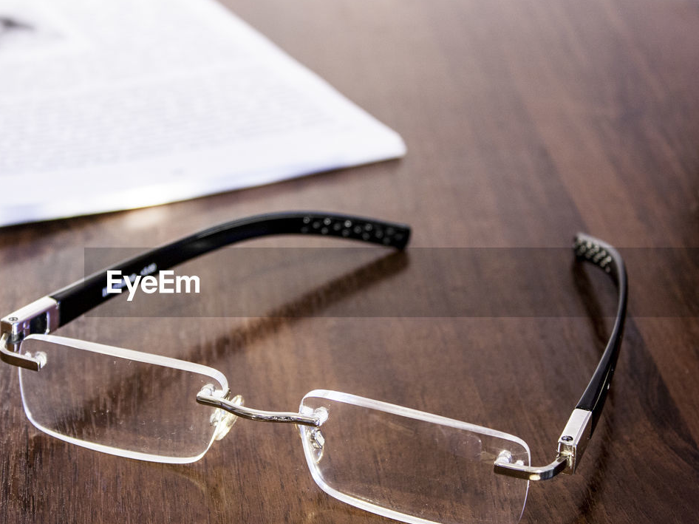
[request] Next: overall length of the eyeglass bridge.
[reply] 2.6 centimeters
